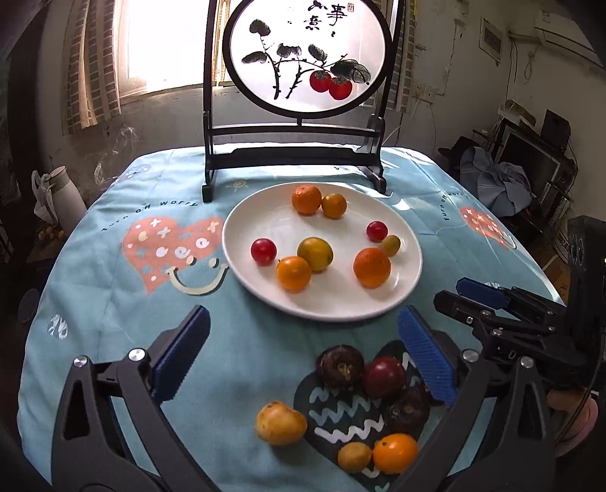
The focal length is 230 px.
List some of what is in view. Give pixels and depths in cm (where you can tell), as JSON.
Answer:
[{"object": "yellow-green fruit", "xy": [315, 254], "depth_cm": 25.2}, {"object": "tablecloth", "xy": [106, 310]}]

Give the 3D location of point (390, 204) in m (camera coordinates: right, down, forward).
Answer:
(0.168, -0.068, 0.421)

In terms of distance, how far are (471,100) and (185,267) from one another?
5.420 feet

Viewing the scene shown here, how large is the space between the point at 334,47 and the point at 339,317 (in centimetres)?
42.3

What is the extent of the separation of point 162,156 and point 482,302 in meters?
0.69

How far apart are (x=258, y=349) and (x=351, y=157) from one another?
0.42 meters

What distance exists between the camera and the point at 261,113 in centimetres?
91.8

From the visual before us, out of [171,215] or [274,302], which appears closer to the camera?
[274,302]

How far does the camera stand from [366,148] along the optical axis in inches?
19.28

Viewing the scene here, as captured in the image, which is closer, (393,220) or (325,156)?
(393,220)

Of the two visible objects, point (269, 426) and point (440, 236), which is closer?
point (269, 426)

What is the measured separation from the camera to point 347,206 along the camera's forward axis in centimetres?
37.9

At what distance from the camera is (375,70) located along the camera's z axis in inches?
12.98

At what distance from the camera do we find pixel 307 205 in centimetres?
34.5

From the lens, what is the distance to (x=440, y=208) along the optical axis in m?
0.42

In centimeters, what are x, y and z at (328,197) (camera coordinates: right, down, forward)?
(3.8, -6.5, 34.8)

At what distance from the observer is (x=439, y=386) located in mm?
63

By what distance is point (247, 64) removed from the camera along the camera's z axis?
32.2cm
